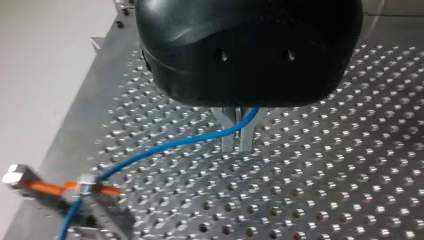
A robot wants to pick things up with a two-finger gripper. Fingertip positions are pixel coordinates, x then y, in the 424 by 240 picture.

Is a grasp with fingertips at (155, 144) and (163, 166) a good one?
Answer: Yes

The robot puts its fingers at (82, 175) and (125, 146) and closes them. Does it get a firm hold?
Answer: No

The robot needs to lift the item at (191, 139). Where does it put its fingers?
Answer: [[112, 157], [213, 139]]

